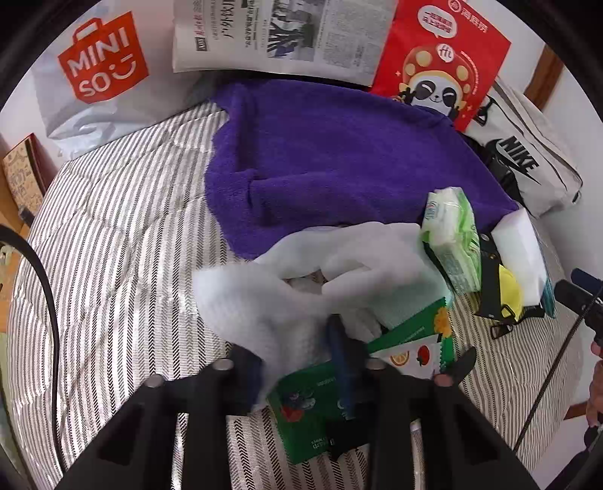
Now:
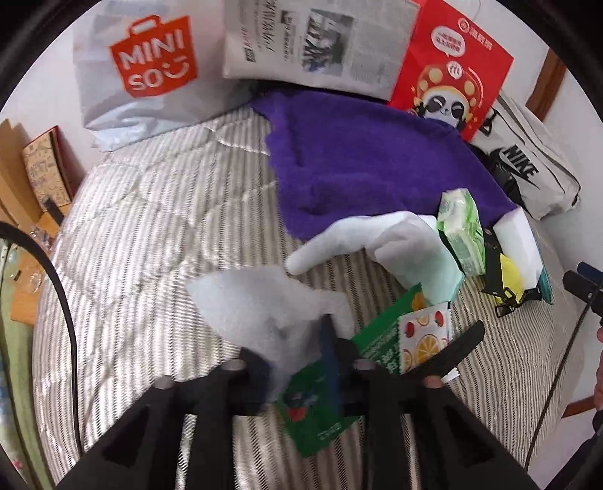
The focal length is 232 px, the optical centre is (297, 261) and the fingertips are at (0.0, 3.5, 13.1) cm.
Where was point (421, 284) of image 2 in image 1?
[394, 321]
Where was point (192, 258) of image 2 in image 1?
[128, 282]
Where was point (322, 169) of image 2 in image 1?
[276, 169]
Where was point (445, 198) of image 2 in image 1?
[433, 200]
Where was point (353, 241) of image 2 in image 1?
[306, 262]
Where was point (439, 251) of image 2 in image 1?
[419, 272]
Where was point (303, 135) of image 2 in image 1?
[265, 129]
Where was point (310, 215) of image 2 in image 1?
[258, 227]
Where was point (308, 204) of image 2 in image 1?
[248, 216]
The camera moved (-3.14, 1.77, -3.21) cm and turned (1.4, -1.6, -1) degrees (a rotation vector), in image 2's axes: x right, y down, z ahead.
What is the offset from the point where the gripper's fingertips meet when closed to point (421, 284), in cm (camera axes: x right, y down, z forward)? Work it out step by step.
In image 1: (394, 321)
Lens distortion: large, but it has little effect on this depth
Without the rotation = (394, 321) rotated by (-1.4, 1.6, 1) degrees = (401, 330)
Parallax in y = 330 - 284 = 46 px
Pixels from centre = 330 - 261 = 69 px
Depth = (focal length * move down - pixels from centre * move ahead) / parallax = (232 * 1.77 - 69 * (-3.21)) / 46 = (410.64 - (-221.49)) / 46 = 632.13 / 46 = 13.7 cm
Right of the camera: about 8.2 cm
Down from the camera: about 1.5 cm
Offset = (right, down, depth) - fingertips = (8.2, 1.5, 13.7) - (0.0, 3.5, 13.1) = (8.2, -2.0, 0.6) cm
If I closed now, would that point be between the fingertips? no
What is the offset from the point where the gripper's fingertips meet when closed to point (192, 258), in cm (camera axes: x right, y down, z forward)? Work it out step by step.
In image 1: (128, 282)
Lens distortion: too large to triangulate
Estimated depth: about 15.6 cm
Right of the camera: about -7.7 cm
Down from the camera: about -0.2 cm
Offset = (right, down, depth) - fingertips = (-7.7, -0.2, 15.6) - (0.0, 3.5, 13.1) = (-7.7, -3.7, 2.5) cm
If I closed now, would that point be between the fingertips? no
